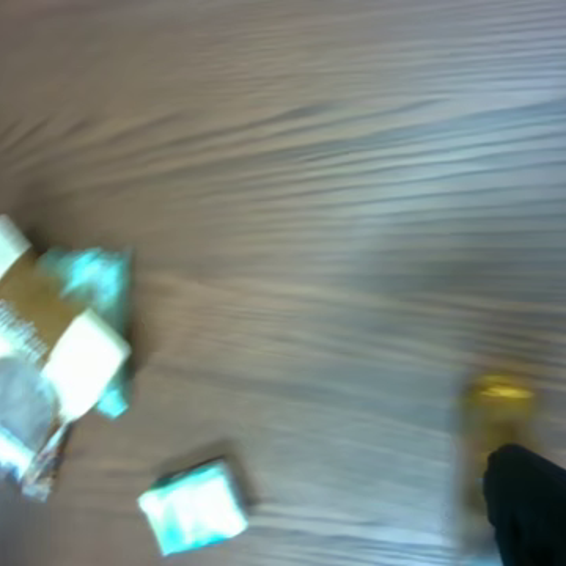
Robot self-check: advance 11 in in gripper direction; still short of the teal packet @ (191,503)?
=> no
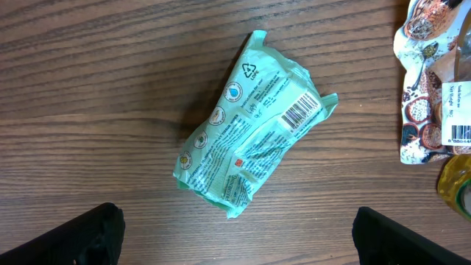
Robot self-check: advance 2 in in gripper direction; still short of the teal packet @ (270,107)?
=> yes
